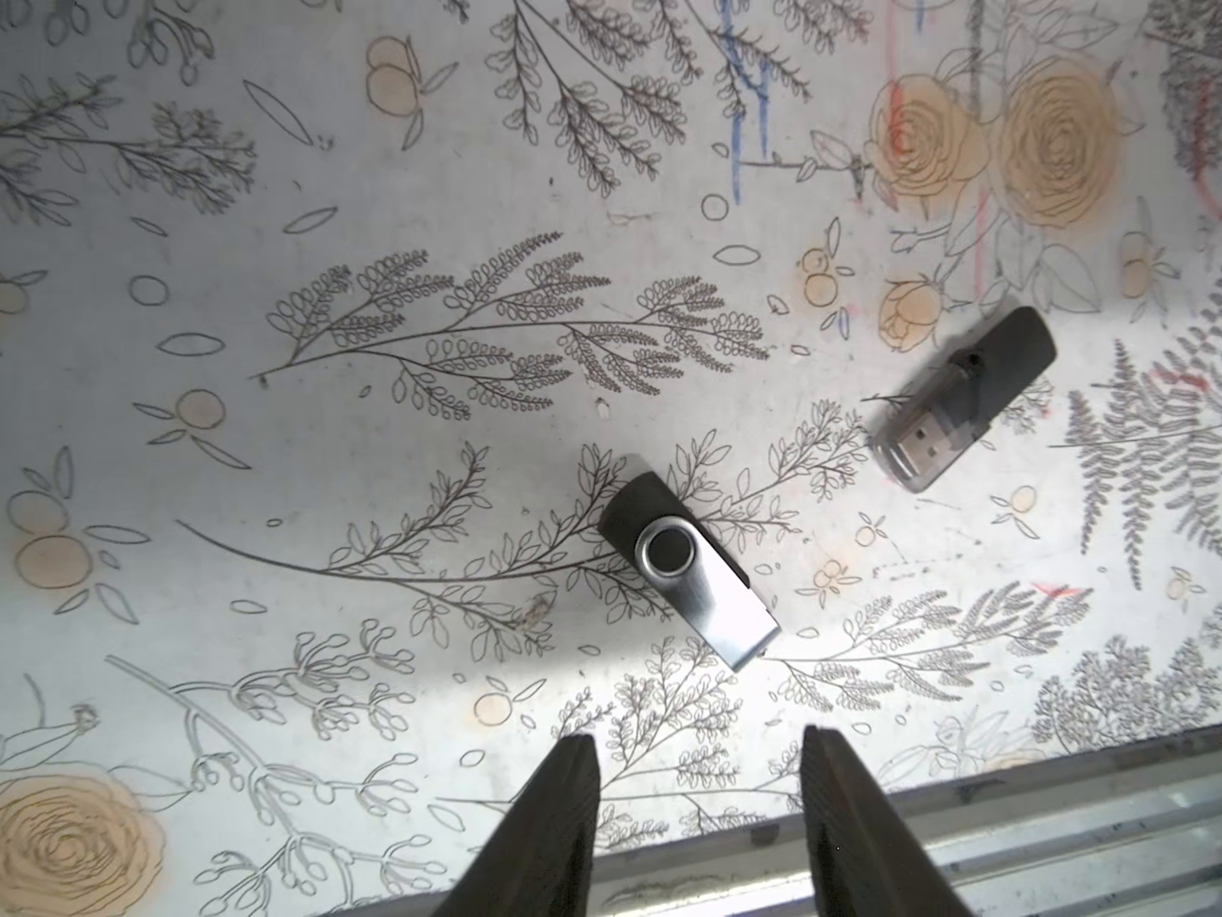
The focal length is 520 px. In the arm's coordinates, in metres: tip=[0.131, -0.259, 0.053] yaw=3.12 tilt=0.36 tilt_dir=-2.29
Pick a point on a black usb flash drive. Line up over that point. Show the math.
Black usb flash drive: at (683, 571)
Where the gripper would land: (648, 628)
Offset right in the picture ≈ 0.008 m
Offset up in the picture ≈ 0.016 m
Picture right, in the arm's axes = (cos(yaw), sin(yaw)) = (cos(3.12), sin(3.12)) = (-1.000, 0.022)
Picture up, in the arm's axes = (-sin(yaw), cos(yaw)) = (-0.022, -1.000)
Move = offset right * picture right + offset up * picture up = 0.008 * (-1.000, 0.022) + 0.016 * (-0.022, -1.000) = (-0.008, -0.016) m
New position = tip + move = (0.131, -0.259) + (-0.008, -0.016) = (0.123, -0.275) m
Length of the move = sqrt((-0.008)^2 + (-0.016)^2) = 0.018 m
Lined up already (within 0.02 m)? 0.018 < 0.02, so yes
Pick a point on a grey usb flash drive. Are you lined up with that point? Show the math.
Grey usb flash drive: at (965, 397)
Where the gripper would land: (648, 628)
Offset right in the picture ≈ 0.083 m
Offset up in the picture ≈ 0.056 m
Picture right, in the arm's axes = (cos(yaw), sin(yaw)) = (cos(3.12), sin(3.12)) = (-1.000, 0.022)
Picture up, in the arm's axes = (-sin(yaw), cos(yaw)) = (-0.022, -1.000)
Move = offset right * picture right + offset up * picture up = 0.083 * (-1.000, 0.022) + 0.056 * (-0.022, -1.000) = (-0.084, -0.054) m
New position = tip + move = (0.131, -0.259) + (-0.084, -0.054) = (0.047, -0.313) m
Length of the move = sqrt((-0.084)^2 + (-0.054)^2) = 0.100 m
Lined up (within 0.02 m)? 0.100 >= 0.02, so no
